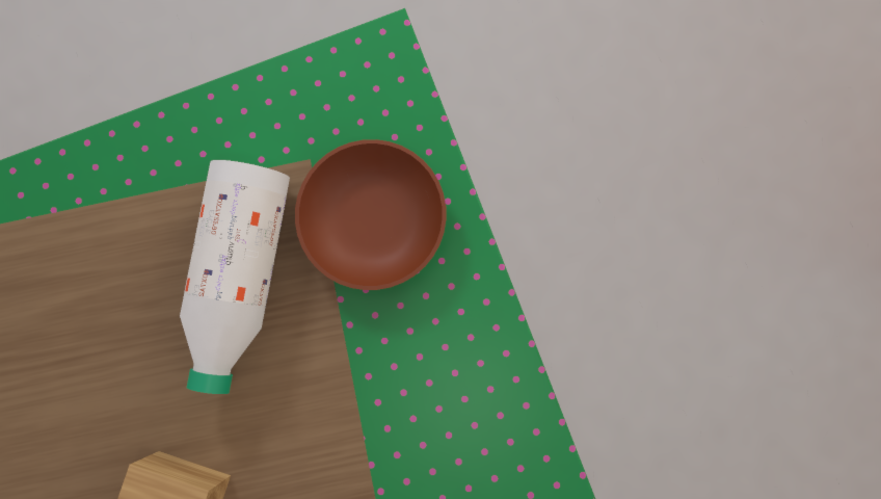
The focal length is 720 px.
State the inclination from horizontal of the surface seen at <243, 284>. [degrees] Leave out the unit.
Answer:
38
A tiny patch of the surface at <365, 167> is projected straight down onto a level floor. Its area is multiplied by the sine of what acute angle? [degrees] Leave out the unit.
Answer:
54
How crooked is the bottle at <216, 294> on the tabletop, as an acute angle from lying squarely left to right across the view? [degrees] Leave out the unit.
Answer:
80
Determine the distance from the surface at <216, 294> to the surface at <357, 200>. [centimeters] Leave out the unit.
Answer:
13
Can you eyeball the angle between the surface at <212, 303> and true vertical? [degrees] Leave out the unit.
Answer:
89
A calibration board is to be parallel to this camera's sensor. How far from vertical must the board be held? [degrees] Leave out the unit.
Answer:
85
